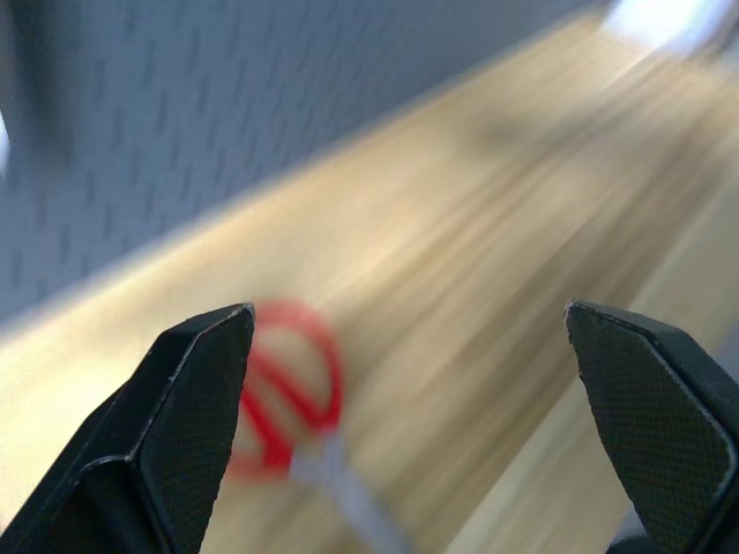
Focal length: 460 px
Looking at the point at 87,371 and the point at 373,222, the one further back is the point at 373,222.
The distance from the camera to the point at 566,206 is 33 centimeters.
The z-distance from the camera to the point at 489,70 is 45 centimeters.
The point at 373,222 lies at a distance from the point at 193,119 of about 13 centimeters.
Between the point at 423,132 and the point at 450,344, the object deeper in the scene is the point at 423,132.
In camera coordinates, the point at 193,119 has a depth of 26 centimeters.
